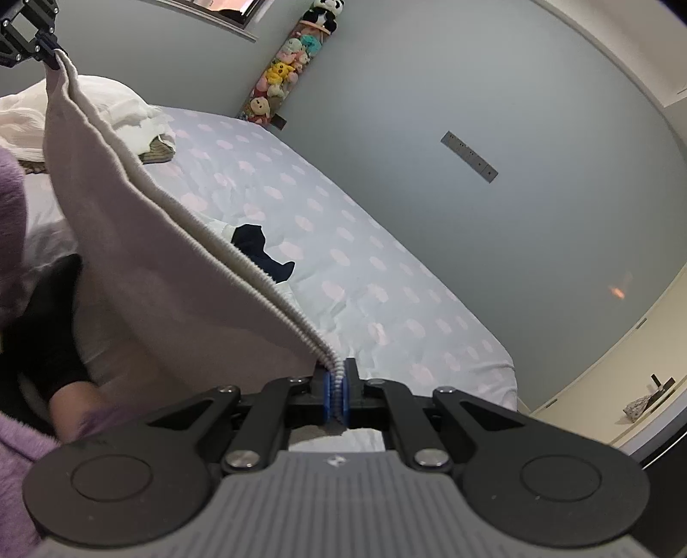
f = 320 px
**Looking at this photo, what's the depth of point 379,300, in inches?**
35.7

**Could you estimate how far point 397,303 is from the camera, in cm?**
96.9

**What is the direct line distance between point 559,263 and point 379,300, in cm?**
141.2

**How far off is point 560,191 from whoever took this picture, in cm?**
154.5

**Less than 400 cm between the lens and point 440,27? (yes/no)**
yes

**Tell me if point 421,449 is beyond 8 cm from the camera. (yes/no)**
no

